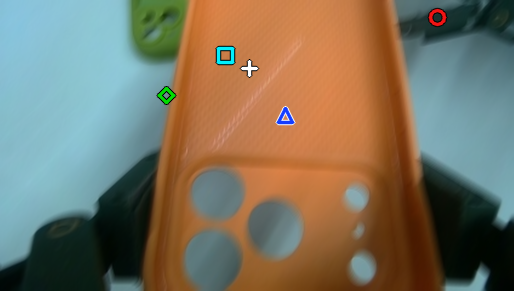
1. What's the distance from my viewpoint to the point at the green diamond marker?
7.2 inches.
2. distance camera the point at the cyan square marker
3.6 inches.
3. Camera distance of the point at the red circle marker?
5.2 inches.
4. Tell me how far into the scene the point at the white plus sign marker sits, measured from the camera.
3.5 inches.
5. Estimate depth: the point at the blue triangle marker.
3.3 inches.
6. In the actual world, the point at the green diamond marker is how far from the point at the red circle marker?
6.5 inches.
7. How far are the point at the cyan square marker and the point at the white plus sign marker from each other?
0.4 inches.
